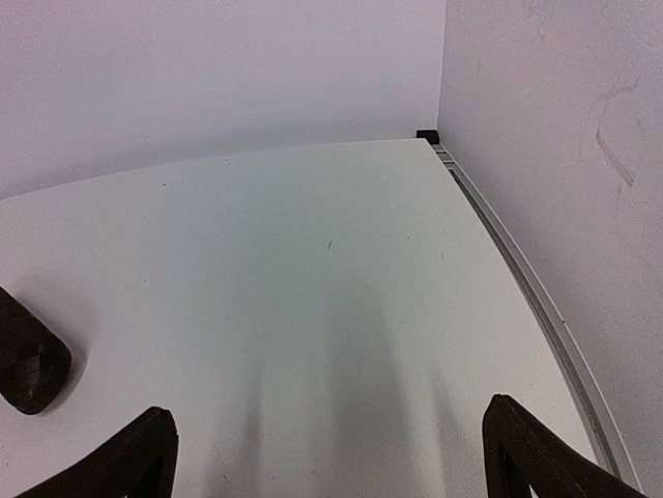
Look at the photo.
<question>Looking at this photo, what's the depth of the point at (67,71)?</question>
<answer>approx. 14.0 inches</answer>
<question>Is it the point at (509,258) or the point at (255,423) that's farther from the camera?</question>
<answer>the point at (509,258)</answer>
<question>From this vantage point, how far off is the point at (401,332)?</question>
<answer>approx. 8.6 inches</answer>
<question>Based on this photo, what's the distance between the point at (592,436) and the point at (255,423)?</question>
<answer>approx. 7.7 inches</answer>
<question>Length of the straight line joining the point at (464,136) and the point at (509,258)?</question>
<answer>approx. 7.3 inches</answer>
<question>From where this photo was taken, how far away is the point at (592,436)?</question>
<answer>approx. 5.7 inches</answer>
